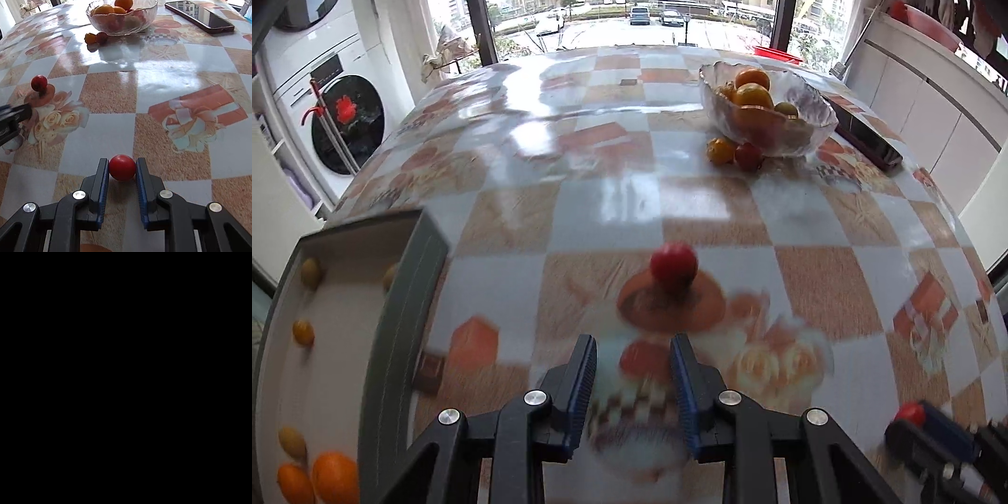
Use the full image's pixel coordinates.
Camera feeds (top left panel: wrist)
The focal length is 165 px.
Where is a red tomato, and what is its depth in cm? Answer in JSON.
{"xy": [122, 168], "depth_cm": 11.1}
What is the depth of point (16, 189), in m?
0.134
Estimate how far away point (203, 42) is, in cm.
21.0
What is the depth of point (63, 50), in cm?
25.5
